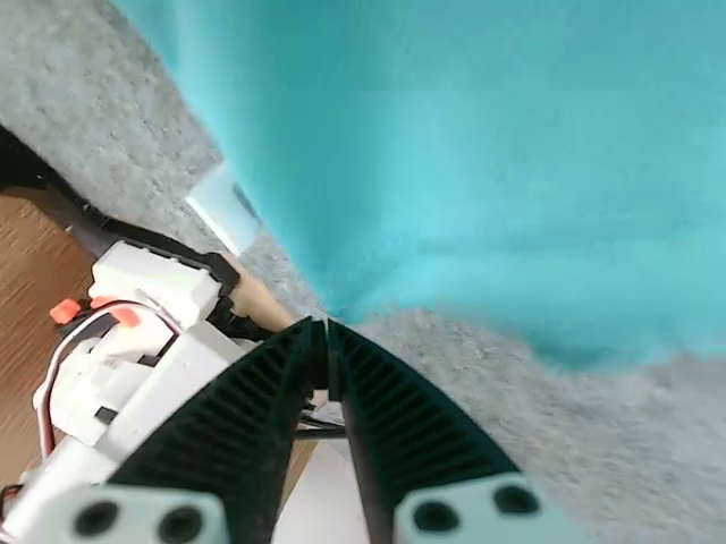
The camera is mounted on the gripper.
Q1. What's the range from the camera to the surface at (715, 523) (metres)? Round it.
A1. 0.17 metres

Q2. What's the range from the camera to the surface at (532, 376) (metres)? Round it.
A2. 0.15 metres

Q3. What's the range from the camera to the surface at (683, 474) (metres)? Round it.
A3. 0.16 metres

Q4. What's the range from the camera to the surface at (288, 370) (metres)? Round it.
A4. 0.11 metres

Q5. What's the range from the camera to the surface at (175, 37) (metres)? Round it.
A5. 0.11 metres

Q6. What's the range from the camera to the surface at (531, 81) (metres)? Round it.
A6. 0.08 metres

